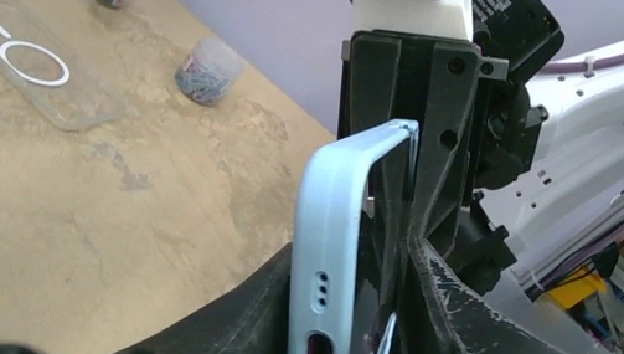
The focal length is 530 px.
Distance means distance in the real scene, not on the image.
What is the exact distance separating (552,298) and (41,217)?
786 mm

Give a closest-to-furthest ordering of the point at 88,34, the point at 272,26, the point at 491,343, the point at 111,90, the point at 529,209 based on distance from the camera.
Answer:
1. the point at 491,343
2. the point at 529,209
3. the point at 111,90
4. the point at 88,34
5. the point at 272,26

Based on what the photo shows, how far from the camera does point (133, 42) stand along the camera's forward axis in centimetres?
61.7

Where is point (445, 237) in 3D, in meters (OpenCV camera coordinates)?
(0.066, 0.030, 0.256)

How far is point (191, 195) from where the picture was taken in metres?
0.506

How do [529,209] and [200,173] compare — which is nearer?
[529,209]

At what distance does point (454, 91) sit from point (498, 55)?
0.091 m

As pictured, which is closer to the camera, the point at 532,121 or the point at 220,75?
the point at 532,121

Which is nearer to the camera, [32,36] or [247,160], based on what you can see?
[32,36]

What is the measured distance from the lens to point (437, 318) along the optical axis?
87mm

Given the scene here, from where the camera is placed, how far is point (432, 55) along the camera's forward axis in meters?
0.231

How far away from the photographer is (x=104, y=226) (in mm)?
421

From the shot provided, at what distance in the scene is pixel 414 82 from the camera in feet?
0.768

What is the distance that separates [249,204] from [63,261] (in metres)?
0.203

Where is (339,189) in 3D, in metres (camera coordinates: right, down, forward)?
(0.005, 0.002, 0.095)

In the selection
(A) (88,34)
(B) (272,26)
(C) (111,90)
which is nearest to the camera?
(C) (111,90)

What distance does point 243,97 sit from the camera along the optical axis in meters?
0.695

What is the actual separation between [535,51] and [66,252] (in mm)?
333

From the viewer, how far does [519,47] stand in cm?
29.4

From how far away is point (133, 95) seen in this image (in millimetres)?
553

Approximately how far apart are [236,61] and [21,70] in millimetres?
218

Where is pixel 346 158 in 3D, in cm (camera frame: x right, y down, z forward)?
(0.7, -0.4, 10.1)

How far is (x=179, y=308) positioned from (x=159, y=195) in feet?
0.363
